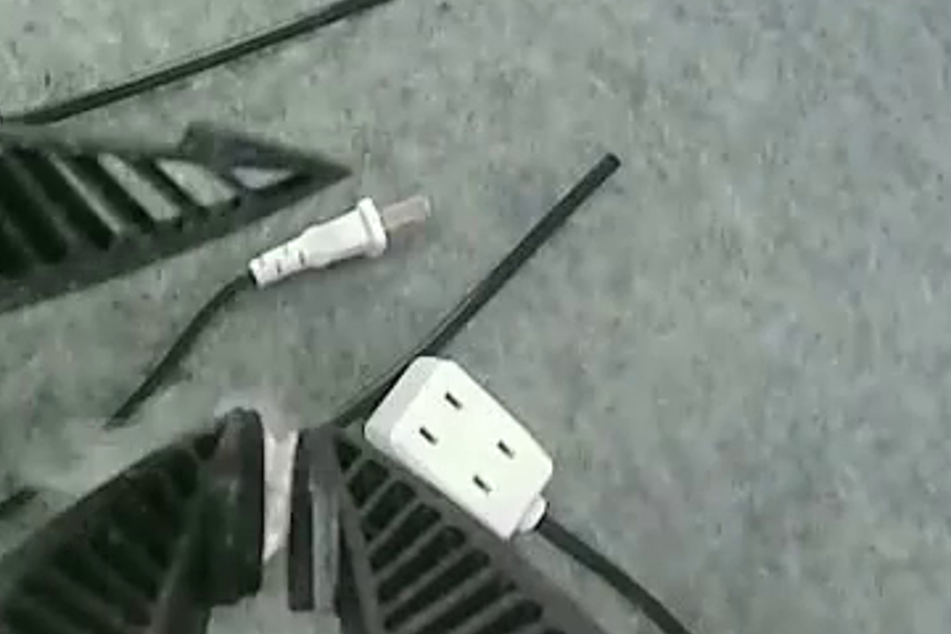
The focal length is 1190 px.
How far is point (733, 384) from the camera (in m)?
0.376
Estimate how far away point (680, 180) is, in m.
0.384
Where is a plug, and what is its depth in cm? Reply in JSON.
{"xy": [437, 423], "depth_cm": 32.2}
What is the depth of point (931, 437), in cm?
39.4
